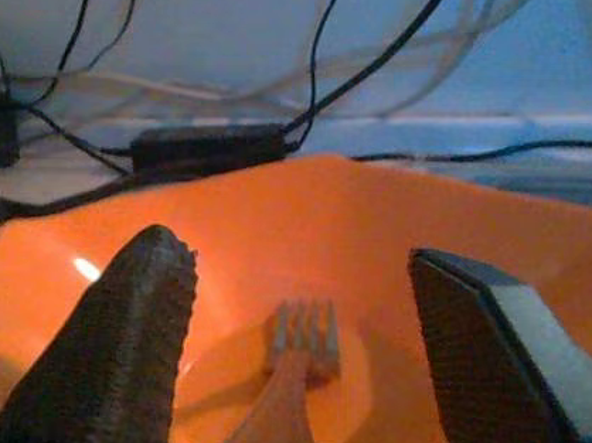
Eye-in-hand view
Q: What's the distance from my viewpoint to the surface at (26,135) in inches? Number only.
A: 21.6
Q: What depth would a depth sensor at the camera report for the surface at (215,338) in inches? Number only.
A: 9.2
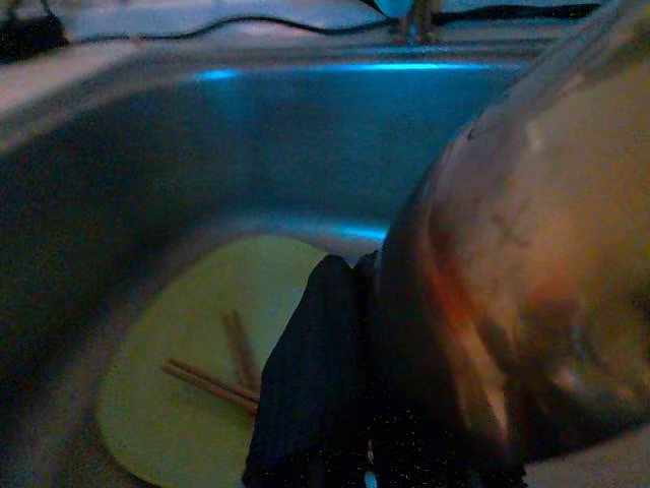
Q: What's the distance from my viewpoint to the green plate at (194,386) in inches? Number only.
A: 11.4
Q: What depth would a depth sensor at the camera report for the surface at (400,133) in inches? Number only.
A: 13.4
